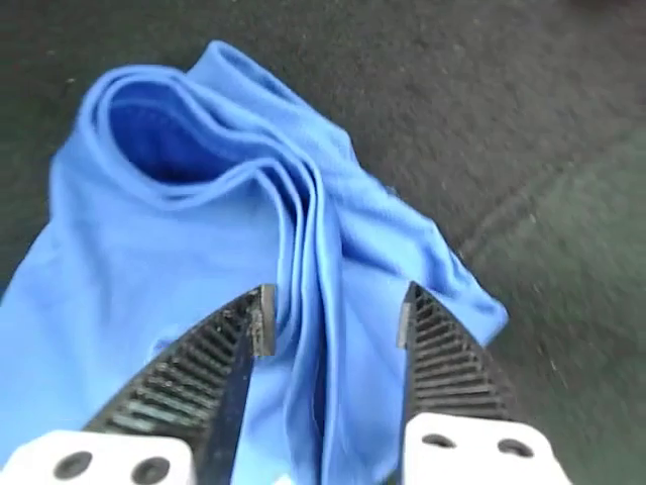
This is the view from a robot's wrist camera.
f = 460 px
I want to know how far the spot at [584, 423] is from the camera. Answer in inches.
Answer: Approximately 6.6 inches.
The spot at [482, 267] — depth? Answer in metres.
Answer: Roughly 0.163 metres.
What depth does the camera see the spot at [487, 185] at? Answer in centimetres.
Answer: 15.9 centimetres.
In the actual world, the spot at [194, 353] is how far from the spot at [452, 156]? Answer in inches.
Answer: 4.3 inches
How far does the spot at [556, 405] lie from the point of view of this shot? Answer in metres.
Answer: 0.168 metres or so.
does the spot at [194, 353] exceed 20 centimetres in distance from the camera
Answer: no
